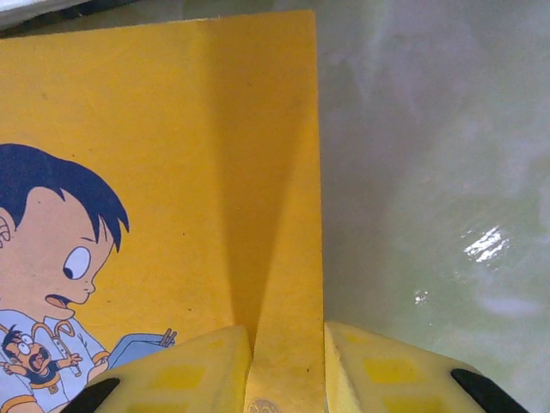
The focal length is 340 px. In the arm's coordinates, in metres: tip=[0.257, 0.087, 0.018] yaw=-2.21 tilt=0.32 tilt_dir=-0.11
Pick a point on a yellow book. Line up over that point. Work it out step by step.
Yellow book: at (171, 112)
Where the gripper would land: (283, 338)
Offset right in the image ≈ -0.026 m
Offset up in the image ≈ 0.062 m
Image right, in the arm's axes = (cos(yaw), sin(yaw)) = (cos(-2.21), sin(-2.21)) = (-0.597, -0.803)
Image up, in the arm's axes = (-sin(yaw), cos(yaw)) = (0.803, -0.597)
Move = offset right * image right + offset up * image up = -0.026 * (-0.597, -0.803) + 0.062 * (0.803, -0.597) = (0.065, -0.016) m
Target = tip + move = (0.257, 0.087) + (0.065, -0.016) = (0.322, 0.071) m
Length of the move = sqrt(0.065^2 + (-0.016)^2) = 0.067 m
Lined up to begin with (within 0.02 m)? 0.067 >= 0.02, so no
